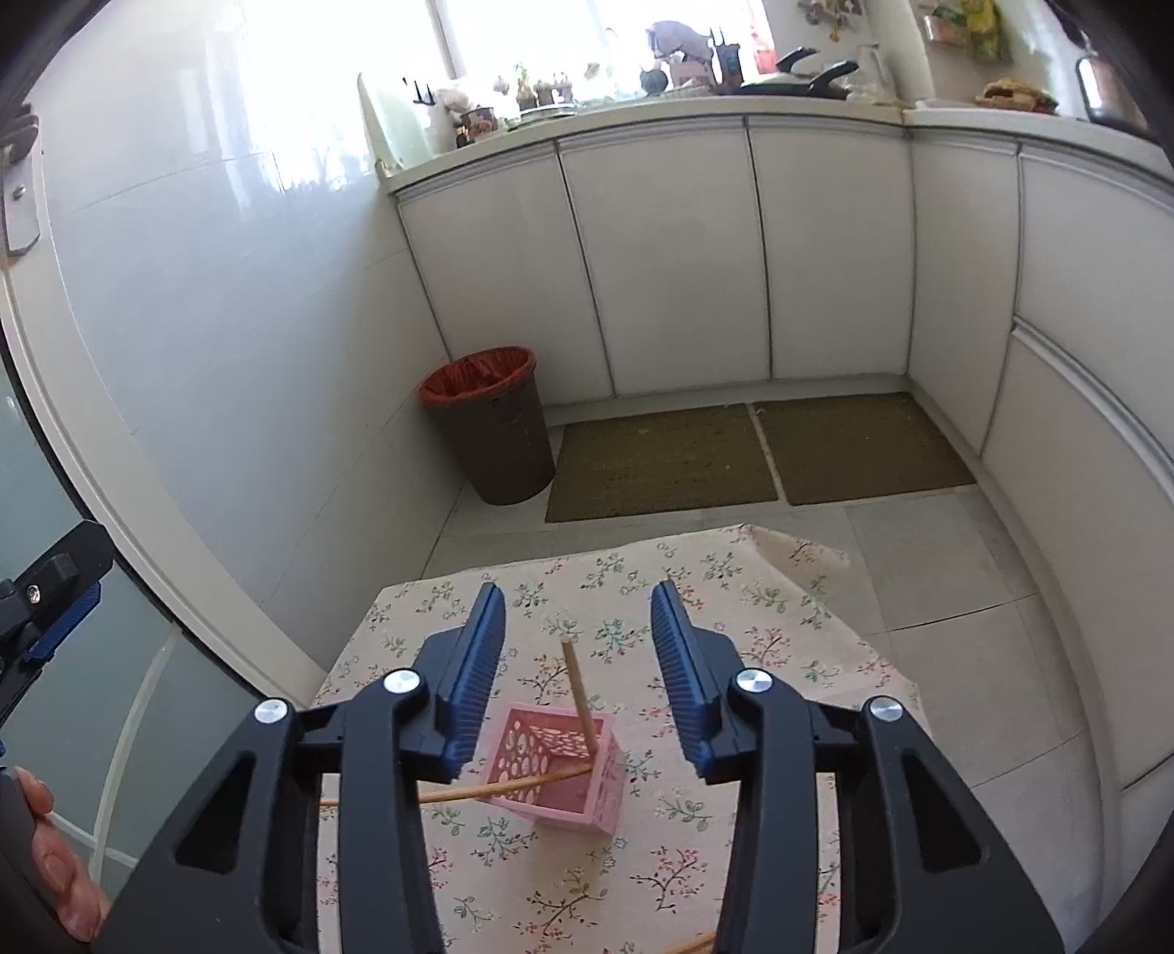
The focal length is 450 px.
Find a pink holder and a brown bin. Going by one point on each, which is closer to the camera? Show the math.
Pink holder: pixel (569, 787), depth ≈ 30.2 cm
Brown bin: pixel (492, 426), depth ≈ 90.4 cm
Compare the depths: 30.2 < 90.4
Closer to the camera: pink holder
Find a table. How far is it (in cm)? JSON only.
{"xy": [700, 844], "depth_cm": 24.9}
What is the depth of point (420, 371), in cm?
97.9
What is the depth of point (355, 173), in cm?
69.8
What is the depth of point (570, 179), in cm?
79.3
